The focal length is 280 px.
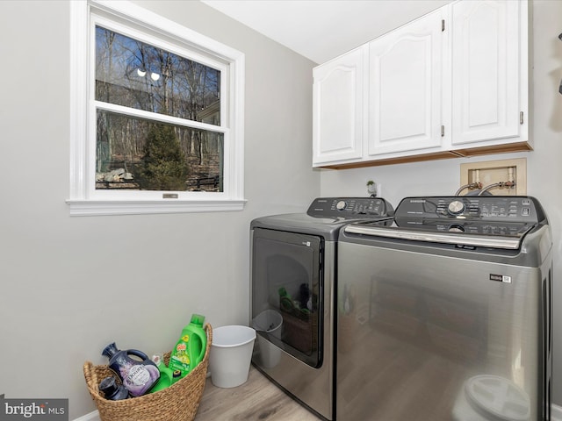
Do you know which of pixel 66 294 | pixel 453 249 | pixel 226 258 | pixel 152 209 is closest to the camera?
pixel 453 249

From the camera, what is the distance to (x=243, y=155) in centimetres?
201

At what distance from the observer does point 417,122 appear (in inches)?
65.1

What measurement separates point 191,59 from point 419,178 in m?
1.75

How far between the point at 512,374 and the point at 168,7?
2.34 metres

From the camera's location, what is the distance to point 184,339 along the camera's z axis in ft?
5.05

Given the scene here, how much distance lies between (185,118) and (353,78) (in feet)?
3.86

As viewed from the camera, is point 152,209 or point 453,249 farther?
point 152,209

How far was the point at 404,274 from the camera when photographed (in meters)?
1.17

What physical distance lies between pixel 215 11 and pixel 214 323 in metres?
2.06

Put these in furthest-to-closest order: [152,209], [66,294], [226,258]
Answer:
1. [226,258]
2. [152,209]
3. [66,294]

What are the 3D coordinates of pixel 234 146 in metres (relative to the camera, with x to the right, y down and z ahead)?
(-0.33, -0.45, 1.99)

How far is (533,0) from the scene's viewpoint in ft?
5.04

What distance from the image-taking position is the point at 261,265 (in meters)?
1.91

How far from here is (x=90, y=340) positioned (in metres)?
1.41

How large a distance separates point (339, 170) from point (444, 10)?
1.28m

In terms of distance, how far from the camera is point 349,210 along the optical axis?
2.02m

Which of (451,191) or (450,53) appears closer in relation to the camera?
(450,53)

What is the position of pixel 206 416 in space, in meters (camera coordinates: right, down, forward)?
(-0.39, 1.09, 1.50)

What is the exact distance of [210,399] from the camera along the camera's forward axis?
1.63 m

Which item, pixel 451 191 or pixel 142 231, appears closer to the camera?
pixel 142 231

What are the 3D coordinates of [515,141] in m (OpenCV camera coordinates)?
(1.11, -0.33, 1.34)

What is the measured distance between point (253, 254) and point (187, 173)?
71cm
